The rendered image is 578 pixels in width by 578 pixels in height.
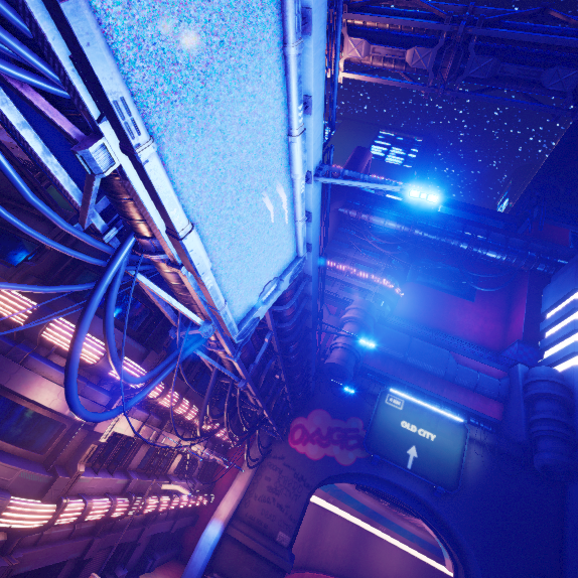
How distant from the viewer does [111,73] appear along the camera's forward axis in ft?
9.26

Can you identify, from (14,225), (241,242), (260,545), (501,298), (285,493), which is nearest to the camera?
(14,225)

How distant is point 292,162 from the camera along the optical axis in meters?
6.15

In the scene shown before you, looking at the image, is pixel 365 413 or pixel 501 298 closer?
pixel 365 413

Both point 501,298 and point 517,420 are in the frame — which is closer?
point 517,420

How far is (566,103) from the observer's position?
11.6 meters

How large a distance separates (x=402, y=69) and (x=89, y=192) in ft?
47.4

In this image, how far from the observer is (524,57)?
11706 mm

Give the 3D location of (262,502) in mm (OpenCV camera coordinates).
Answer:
(-2077, 16800, 25955)

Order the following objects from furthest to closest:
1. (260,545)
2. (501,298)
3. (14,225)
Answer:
(501,298) > (260,545) > (14,225)

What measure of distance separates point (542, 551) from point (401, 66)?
32791 millimetres

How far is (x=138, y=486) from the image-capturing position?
16.4m

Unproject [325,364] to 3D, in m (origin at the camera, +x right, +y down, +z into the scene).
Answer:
(3.14, 6.33, 27.53)

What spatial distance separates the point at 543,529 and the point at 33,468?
106ft

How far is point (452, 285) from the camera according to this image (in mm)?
47335

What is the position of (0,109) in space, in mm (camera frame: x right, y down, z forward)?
(-3903, -2439, 4351)

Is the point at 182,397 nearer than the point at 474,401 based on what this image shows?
Yes

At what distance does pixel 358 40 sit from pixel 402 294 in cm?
3831

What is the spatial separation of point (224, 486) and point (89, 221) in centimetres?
2910

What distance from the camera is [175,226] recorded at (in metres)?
4.37

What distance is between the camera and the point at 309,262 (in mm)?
12025

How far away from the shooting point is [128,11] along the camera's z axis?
282cm

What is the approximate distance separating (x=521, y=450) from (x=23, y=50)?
35.2 metres
